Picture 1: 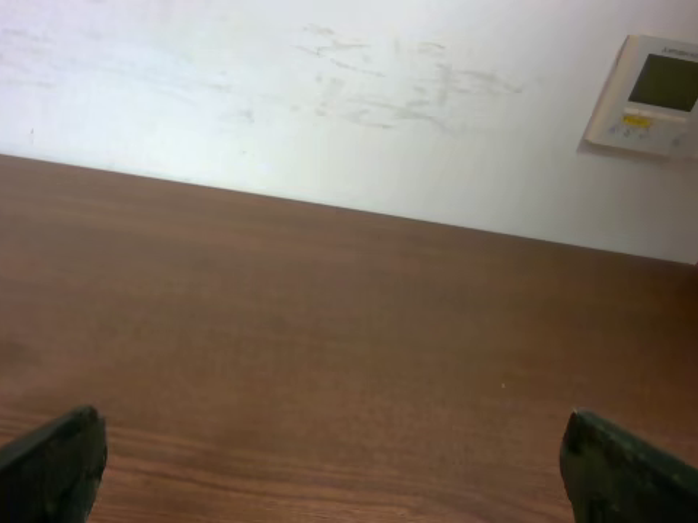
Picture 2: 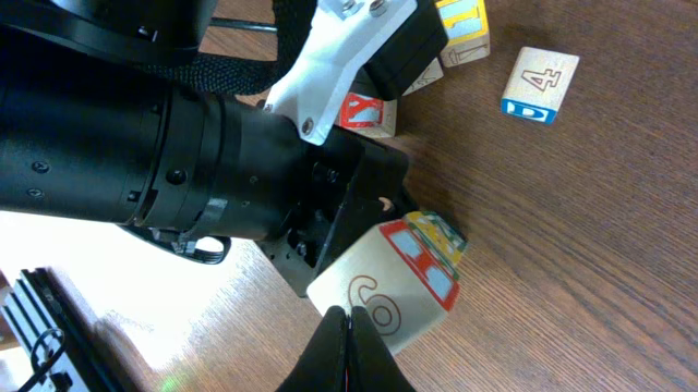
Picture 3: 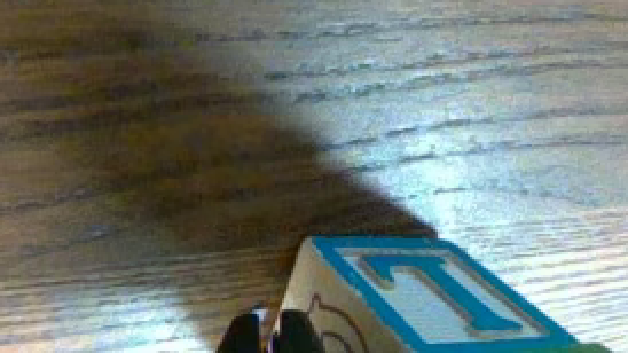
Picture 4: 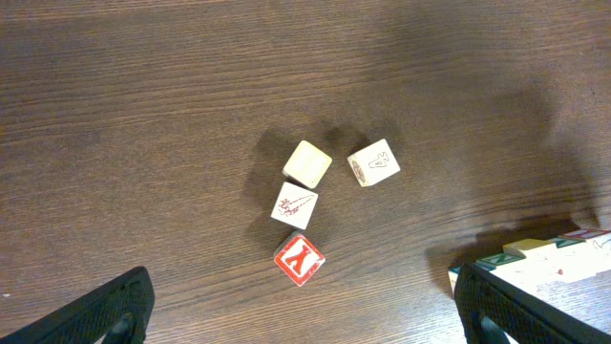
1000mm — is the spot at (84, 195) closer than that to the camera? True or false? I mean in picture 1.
true

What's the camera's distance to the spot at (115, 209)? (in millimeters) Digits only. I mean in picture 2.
112

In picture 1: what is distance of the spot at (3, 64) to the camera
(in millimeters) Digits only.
529

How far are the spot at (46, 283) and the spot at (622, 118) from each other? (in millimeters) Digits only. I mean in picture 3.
103

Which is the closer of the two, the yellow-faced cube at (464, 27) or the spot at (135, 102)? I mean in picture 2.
spot at (135, 102)

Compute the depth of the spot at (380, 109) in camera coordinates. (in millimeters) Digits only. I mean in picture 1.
567

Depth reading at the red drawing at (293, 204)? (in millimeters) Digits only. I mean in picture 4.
248

